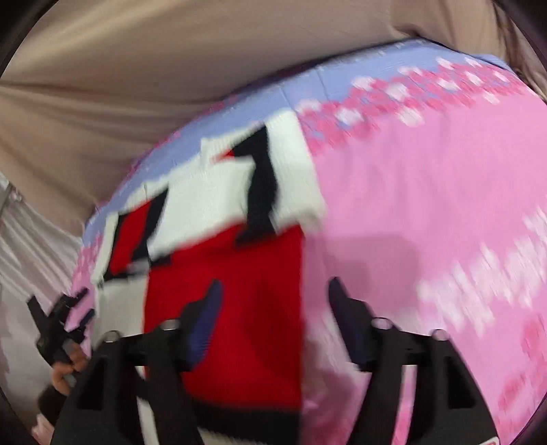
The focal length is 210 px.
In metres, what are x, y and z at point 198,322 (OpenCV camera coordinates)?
(-0.032, 0.039, 0.079)

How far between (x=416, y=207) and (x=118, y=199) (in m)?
0.740

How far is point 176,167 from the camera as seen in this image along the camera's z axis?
0.407 metres

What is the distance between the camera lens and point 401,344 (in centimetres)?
6.0

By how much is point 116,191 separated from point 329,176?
738mm

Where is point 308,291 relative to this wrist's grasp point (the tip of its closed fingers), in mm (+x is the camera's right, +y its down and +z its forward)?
(29, 19, 55)

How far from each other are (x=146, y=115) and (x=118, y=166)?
26.1 cm

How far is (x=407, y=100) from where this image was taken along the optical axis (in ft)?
0.715

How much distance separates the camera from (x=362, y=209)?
19.4 centimetres

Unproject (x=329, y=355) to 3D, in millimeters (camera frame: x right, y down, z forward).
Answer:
(45, 105, 152)

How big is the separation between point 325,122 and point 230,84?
1.080 feet

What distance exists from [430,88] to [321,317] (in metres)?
0.363

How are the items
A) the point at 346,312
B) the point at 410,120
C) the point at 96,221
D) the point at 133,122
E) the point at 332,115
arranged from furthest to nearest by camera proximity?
the point at 96,221
the point at 133,122
the point at 332,115
the point at 410,120
the point at 346,312

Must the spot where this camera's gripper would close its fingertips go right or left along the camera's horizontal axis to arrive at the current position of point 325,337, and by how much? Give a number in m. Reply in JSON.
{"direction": "right", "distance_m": 0.042}

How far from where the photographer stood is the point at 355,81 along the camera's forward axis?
0.277 m

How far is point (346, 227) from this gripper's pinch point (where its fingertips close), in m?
0.102

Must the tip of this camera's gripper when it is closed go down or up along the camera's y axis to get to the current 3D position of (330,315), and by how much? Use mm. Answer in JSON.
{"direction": "down", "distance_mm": 36}

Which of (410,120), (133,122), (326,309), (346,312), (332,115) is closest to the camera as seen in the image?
(346,312)

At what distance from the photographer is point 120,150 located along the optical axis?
541 mm

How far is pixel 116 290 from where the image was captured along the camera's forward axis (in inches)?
13.01

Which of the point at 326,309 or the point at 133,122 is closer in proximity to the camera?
the point at 326,309

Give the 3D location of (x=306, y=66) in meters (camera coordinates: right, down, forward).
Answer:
(0.073, -0.377, 0.374)

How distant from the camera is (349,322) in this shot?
0.266ft

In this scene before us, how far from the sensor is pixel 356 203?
7.85 inches

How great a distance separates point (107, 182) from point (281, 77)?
0.721m

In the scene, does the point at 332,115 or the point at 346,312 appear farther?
the point at 332,115

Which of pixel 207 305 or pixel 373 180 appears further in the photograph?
pixel 373 180
